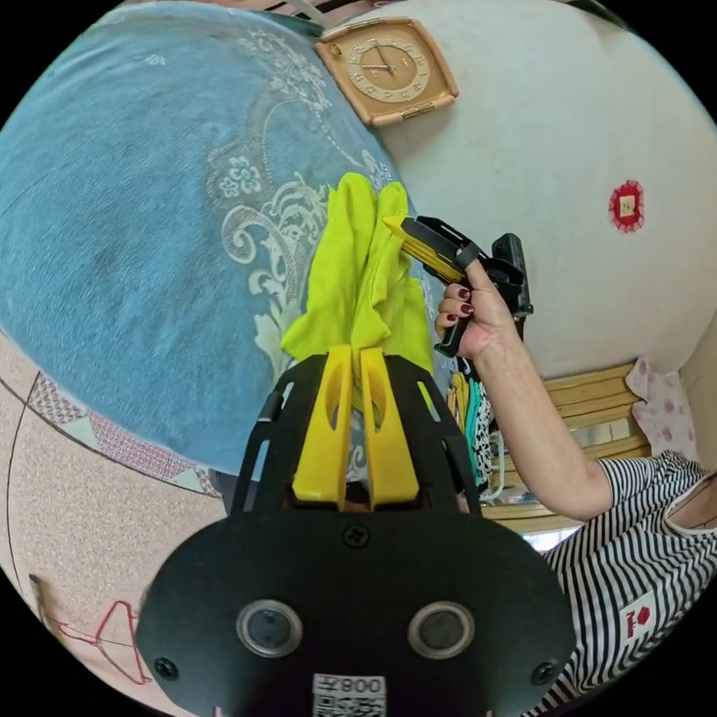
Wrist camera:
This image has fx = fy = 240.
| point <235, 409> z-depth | 16.4 centimeters |
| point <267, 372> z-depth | 19.1 centimeters |
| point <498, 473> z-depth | 169.8 centimeters |
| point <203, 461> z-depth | 15.9 centimeters |
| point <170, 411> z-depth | 12.8 centimeters |
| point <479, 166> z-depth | 76.8 centimeters |
